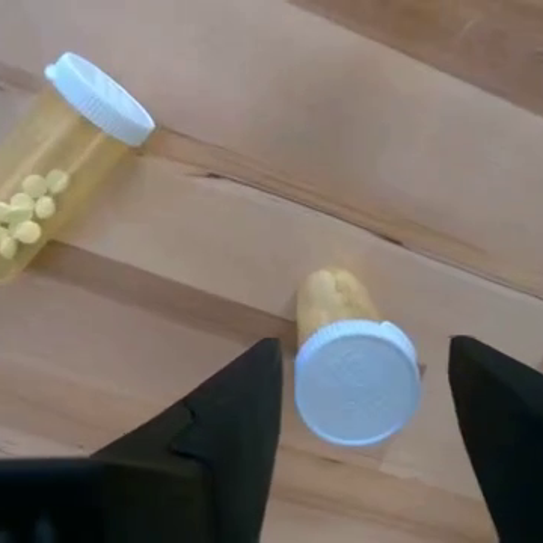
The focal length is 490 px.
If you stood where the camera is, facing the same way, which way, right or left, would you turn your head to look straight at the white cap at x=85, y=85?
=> left
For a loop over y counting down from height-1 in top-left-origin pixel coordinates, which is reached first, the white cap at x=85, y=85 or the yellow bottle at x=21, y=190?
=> the yellow bottle
